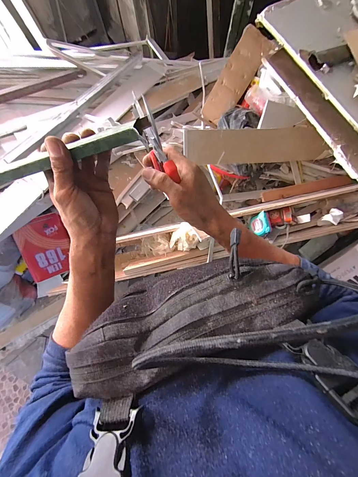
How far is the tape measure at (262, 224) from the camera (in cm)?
69.3
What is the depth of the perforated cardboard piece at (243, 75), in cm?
77.6
